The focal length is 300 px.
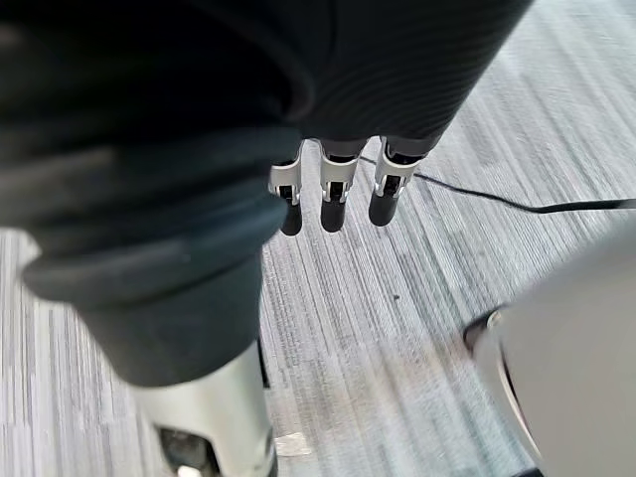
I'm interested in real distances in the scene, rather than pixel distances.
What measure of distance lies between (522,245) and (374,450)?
445mm

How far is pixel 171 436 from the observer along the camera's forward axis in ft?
0.20

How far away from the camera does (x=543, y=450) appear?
16.0 cm

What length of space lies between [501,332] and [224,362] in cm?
19.4

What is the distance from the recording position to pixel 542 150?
1.863 ft

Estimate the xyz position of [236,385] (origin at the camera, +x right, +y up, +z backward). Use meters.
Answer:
(-0.016, -0.029, -0.065)

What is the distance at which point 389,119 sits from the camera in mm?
73

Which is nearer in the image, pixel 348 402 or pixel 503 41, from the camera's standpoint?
pixel 503 41

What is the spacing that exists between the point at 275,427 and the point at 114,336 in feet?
2.11

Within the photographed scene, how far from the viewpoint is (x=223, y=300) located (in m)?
0.06

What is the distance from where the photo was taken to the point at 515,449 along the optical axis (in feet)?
1.53

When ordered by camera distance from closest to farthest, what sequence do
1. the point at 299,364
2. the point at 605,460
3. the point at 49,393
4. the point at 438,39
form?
the point at 438,39
the point at 605,460
the point at 299,364
the point at 49,393

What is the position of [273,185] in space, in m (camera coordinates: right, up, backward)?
(-0.017, 0.031, -0.141)

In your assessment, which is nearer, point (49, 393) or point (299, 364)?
point (299, 364)

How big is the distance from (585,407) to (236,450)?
16.7cm

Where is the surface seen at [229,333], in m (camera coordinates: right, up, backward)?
(-0.017, -0.017, -0.062)

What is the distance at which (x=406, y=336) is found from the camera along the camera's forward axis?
0.55 m

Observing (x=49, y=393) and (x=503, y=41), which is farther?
(x=49, y=393)

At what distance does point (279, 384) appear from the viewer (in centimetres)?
61.3

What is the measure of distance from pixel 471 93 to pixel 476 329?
475 mm

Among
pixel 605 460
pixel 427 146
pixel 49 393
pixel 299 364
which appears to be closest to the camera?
pixel 427 146

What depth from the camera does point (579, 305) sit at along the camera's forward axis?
5.58 inches
